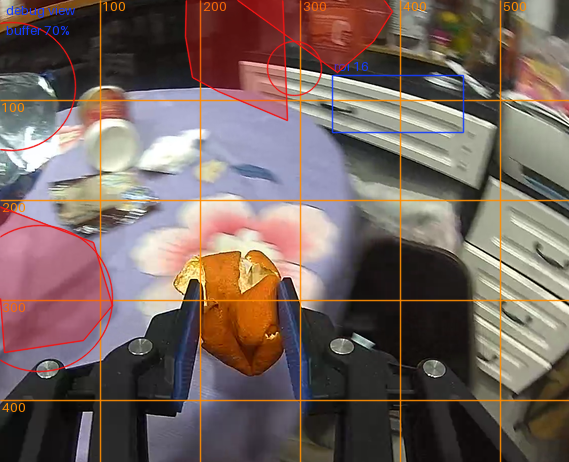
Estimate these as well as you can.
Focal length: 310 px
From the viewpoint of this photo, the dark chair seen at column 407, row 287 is 22 inches away.
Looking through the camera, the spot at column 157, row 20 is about 64 inches away.
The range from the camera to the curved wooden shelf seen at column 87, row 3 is 20 inches.
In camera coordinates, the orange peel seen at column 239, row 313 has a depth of 5 inches.
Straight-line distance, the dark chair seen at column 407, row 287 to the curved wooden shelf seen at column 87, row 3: 38 inches.
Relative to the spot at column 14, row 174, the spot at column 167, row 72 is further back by 52 inches.
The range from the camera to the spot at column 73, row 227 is 10 inches.
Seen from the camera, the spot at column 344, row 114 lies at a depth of 30 inches.
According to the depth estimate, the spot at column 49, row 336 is 6 inches from the camera.
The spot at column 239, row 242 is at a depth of 10 inches.
